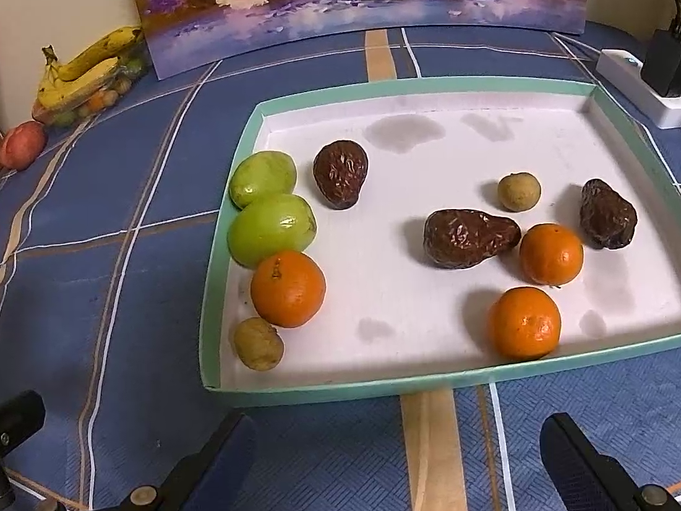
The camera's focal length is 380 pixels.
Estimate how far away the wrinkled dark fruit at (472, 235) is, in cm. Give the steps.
Real size ~ 3.0 cm
Opposite edges: (472, 210), (472, 266)
Apparent size = 266 - 210 = 56 px
Distance from the camera = focal length * real size / apparent size = 380 * 3.0 / 56 = 20.4 cm
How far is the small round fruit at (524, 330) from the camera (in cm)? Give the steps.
Real size ~ 3.4 cm
Opposite edges: (524, 286), (524, 359)
Apparent size = 359 - 286 = 73 px
Distance from the camera = focal length * real size / apparent size = 380 * 3.4 / 73 = 17.7 cm
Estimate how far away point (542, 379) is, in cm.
18.1
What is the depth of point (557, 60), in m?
0.333
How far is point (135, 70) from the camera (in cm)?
37.3
